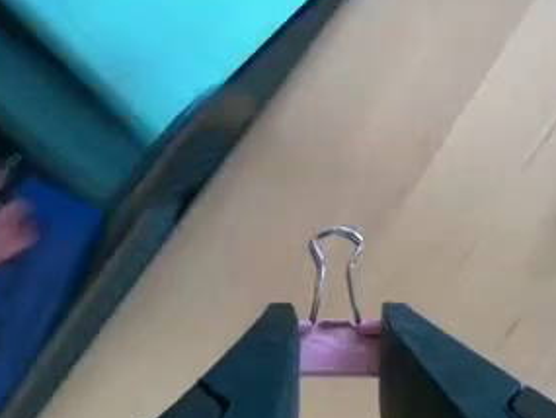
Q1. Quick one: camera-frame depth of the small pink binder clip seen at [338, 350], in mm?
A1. 100mm.

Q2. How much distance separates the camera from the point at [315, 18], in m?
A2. 0.137m.

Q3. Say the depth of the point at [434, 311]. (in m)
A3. 0.145m.

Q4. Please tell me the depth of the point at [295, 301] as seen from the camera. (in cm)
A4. 14.7cm.

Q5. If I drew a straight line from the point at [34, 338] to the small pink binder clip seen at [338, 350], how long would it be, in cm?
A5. 7.7cm.

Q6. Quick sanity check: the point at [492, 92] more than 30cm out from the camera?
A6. No.

